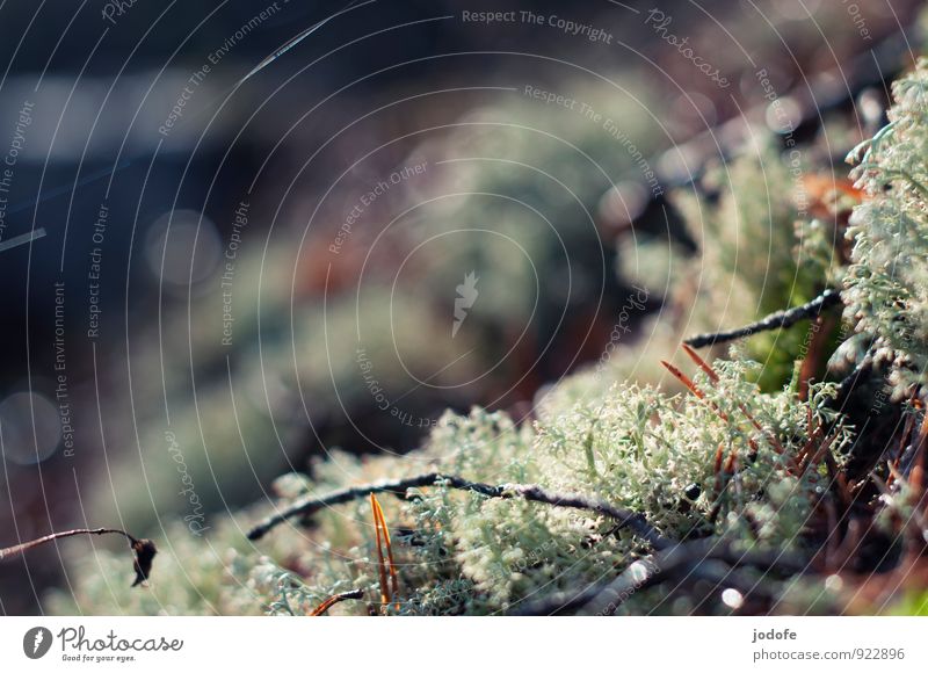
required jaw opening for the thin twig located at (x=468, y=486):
0.003 metres
